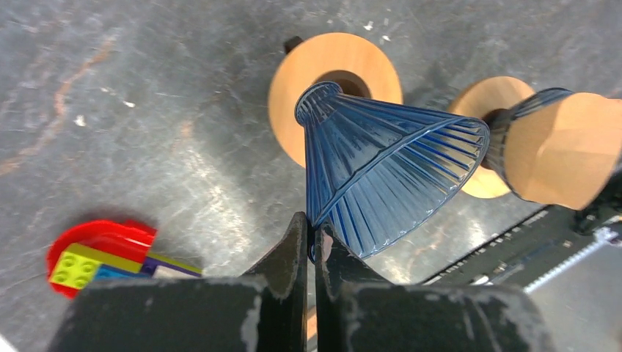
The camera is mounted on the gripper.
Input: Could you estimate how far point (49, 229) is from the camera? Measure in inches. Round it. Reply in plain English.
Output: The camera is 12 in from point (49, 229).
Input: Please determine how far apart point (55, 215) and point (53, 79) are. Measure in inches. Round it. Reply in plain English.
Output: About 5 in.
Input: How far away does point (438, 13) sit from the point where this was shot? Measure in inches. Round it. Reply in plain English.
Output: It's roughly 15 in from the lens.
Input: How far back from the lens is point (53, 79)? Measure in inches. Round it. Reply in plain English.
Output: Its depth is about 11 in.
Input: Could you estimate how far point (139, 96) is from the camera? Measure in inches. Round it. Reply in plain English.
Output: Around 12 in.
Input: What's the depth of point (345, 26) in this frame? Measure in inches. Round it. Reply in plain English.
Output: About 14 in.
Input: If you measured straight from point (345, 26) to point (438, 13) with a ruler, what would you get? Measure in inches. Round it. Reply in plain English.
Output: I'd say 5 in.
